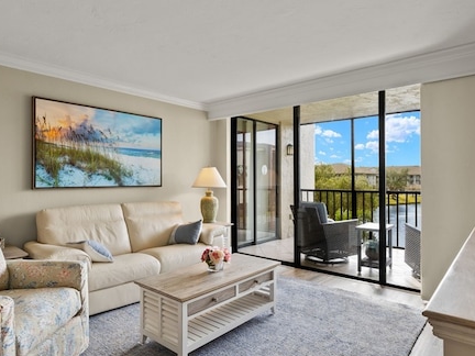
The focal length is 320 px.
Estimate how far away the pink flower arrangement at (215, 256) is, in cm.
251.8
